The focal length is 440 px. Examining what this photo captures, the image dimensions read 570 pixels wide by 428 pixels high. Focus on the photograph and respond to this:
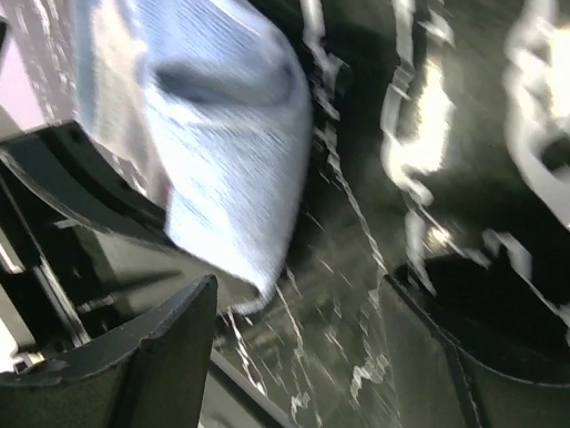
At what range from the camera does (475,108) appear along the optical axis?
103mm

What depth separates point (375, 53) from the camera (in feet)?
0.398

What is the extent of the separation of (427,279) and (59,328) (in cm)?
16.1

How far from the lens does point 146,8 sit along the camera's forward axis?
0.168 m

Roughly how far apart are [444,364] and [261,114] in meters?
0.089

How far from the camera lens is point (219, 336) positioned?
0.334 meters

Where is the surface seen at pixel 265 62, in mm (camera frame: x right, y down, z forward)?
(-6, -48, 140)

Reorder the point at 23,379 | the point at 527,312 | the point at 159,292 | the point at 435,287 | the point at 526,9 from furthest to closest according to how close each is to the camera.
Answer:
the point at 159,292 → the point at 435,287 → the point at 527,312 → the point at 526,9 → the point at 23,379

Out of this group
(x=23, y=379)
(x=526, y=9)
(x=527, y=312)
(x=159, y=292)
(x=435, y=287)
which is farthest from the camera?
(x=159, y=292)

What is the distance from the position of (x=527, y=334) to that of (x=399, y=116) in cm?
6.8

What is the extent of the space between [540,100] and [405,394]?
8.0 centimetres

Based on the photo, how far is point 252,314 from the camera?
0.263m

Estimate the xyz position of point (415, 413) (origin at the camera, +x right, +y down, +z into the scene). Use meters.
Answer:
(0.032, 0.049, 0.104)

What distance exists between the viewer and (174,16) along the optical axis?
159mm

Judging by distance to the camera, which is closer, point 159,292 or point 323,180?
point 323,180

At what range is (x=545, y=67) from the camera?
0.087 m

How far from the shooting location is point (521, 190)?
0.327ft

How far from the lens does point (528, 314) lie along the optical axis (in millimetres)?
109

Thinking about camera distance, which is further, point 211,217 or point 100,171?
point 100,171

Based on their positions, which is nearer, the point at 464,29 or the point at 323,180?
the point at 464,29

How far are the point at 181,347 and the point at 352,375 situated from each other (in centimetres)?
10.9

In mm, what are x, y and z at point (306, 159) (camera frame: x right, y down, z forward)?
(8, -19, 150)

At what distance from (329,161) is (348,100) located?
25 millimetres
